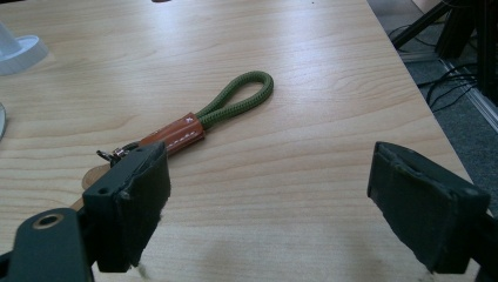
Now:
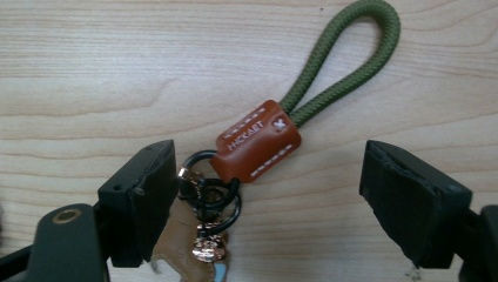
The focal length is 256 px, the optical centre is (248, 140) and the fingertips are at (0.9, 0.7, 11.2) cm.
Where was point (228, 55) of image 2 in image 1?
[173, 102]
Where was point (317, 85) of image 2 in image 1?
[222, 108]
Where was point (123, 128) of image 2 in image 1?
[94, 140]
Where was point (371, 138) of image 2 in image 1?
[259, 136]
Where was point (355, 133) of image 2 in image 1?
[248, 134]
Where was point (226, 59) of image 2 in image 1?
[170, 103]
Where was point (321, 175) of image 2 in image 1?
[219, 160]
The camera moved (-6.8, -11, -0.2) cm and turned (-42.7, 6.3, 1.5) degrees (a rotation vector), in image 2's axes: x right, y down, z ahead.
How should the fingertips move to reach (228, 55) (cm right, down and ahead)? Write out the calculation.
Same point in image 1: (173, 102)
Lens distortion: small
Corrected for the turn = (173, 102) rotated by (42.7, -6.3, -1.5) degrees = (79, -186)
Shift in y = -186 - 55 = -241 px
Pixels from centre = -186 - 140 = -326 px
Depth = (focal length × move down - pixels from centre × move ahead) / shift = (256 × (-11) - (-326) × (-0.2)) / (-241) = (-2816 - 65.2) / (-241) = -2881.2 / (-241) = 12.0 cm
Right of the camera = (x - centre x) × depth / focal length = (228 - 248) × 12.0 / 256 = -0.9 cm
Down from the camera = (y - centre y) × depth / focal length = (55 - 140) × 12.0 / 256 = -4.0 cm
Offset = (right, down, depth) - fingertips = (-0.9, -4.0, 12.0) - (0.9, 0.7, 11.2) = (-1.8, -4.7, 0.8) cm
Is that point where the fingertips would close? no
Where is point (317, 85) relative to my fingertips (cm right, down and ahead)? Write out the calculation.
Same point in image 1: (222, 108)
Lens distortion: small
Corrected for the turn = (222, 108) rotated by (42.7, -6.3, -1.5) degrees = (164, -166)
Shift in y = -166 - 85 = -251 px
Pixels from centre = -166 - 140 = -306 px
Depth = (focal length × move down - pixels from centre × move ahead) / shift = (256 × (-11) - (-306) × (-0.2)) / (-251) = (-2816 - 61.2) / (-251) = -2877.2 / (-251) = 11.5 cm
Right of the camera = (x - centre x) × depth / focal length = (317 - 248) × 11.5 / 256 = 3.1 cm
Down from the camera = (y - centre y) × depth / focal length = (85 - 140) × 11.5 / 256 = -2.5 cm
Offset = (right, down, depth) - fingertips = (3.1, -2.5, 11.5) - (0.9, 0.7, 11.2) = (2.2, -3.2, 0.3) cm
Is that point where the fingertips would close? no
